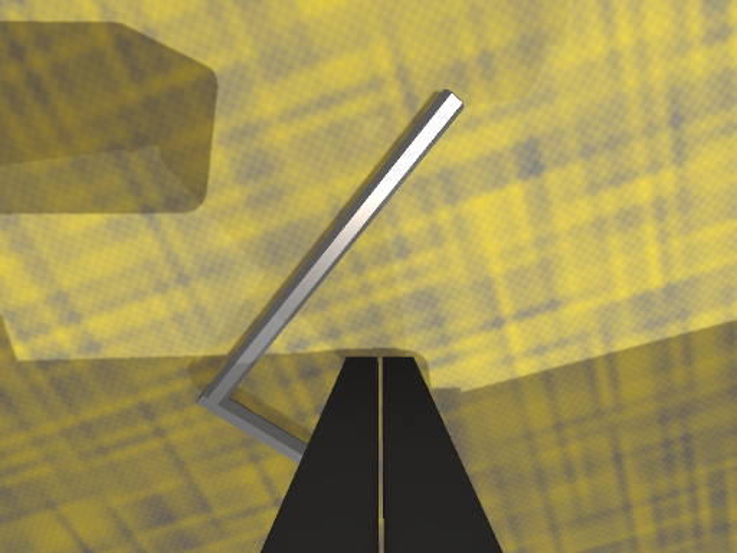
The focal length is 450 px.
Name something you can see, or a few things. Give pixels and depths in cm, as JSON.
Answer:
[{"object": "hex key", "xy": [317, 272], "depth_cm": 9.2}]

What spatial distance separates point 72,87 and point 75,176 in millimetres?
16

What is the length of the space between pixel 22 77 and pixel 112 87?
1.6cm

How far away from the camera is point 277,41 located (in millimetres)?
81

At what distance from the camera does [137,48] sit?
81 mm

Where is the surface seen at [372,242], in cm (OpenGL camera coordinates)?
(0.1, 0.7, -9.5)

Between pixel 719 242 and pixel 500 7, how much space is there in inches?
2.72

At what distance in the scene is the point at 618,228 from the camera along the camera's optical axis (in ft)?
0.31

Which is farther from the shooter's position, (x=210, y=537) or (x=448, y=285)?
(x=210, y=537)

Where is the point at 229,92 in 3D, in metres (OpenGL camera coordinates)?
(-0.026, 0.034, -0.084)

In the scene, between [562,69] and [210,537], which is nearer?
[562,69]

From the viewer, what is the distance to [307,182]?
3.54 inches

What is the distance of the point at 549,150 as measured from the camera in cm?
9.0

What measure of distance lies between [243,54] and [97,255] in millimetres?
51

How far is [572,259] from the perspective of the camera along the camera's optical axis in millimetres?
98

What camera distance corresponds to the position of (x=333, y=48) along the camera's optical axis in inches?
3.23

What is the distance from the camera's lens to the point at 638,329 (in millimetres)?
104
